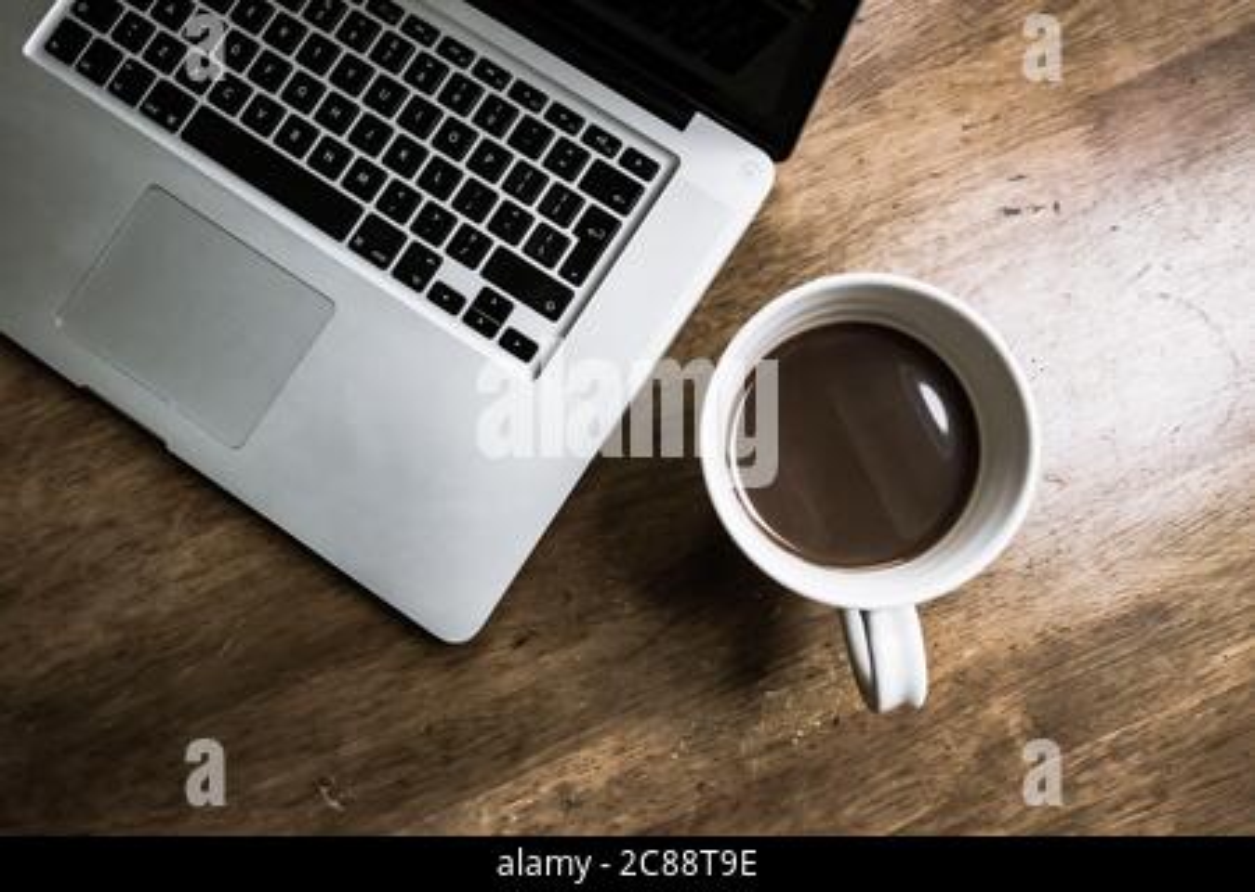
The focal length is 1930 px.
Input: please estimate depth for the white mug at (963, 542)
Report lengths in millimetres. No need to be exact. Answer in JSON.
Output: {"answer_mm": 624}
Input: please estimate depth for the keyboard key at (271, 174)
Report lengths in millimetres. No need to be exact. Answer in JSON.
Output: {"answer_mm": 691}
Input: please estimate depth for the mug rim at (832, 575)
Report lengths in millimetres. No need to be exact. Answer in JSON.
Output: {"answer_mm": 625}
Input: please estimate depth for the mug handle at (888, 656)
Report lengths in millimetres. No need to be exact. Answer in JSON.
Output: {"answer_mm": 616}
